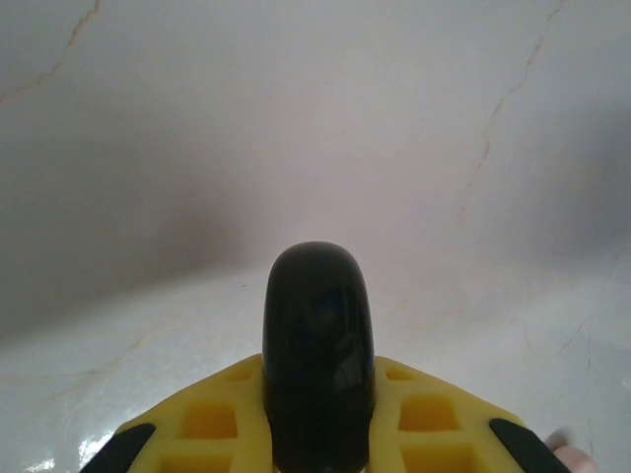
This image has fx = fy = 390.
Point 35,396 vs the black case located at 317,374: is the first one farther from the camera? Reply YES or NO. YES
How far does the camera sit from point 196,420? approximately 2.8 inches
What's the z-distance of point 309,205 from the camera? approximately 5.5 inches
